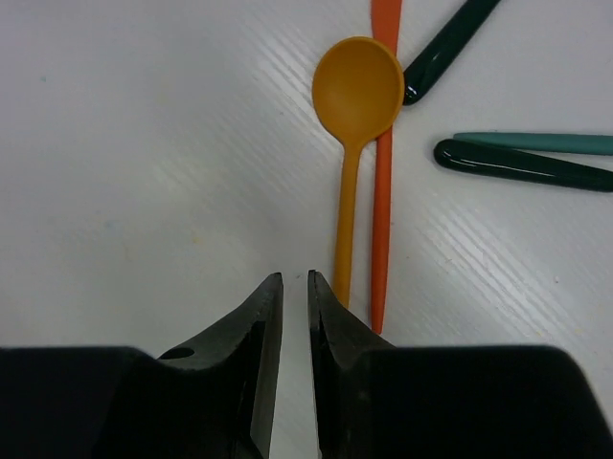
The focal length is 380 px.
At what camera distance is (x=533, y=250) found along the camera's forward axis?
6.94 inches

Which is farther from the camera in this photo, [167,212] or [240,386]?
[167,212]

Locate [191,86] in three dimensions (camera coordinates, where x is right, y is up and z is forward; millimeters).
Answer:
(-57, 71, 184)

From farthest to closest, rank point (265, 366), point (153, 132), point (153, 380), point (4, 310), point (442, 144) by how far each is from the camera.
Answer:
1. point (4, 310)
2. point (153, 132)
3. point (442, 144)
4. point (265, 366)
5. point (153, 380)

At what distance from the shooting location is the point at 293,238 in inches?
7.38

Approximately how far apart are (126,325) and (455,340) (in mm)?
172

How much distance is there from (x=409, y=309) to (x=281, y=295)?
0.076m

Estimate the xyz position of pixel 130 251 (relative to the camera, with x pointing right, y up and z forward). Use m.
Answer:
(-0.093, -0.010, 0.198)

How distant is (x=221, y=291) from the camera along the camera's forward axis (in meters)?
0.195

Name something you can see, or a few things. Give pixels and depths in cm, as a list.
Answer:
- red-orange knife (383, 171): 17.5 cm
- orange spoon (355, 96): 17.1 cm

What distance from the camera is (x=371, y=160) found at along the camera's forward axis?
17.9cm

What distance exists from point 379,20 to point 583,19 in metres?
0.087

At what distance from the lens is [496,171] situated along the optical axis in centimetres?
16.7

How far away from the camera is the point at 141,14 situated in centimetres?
18.2

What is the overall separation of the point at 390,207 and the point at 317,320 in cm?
9.7

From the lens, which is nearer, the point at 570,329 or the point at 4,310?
the point at 570,329

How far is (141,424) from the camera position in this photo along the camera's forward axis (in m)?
0.035

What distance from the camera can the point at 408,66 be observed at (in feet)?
0.564
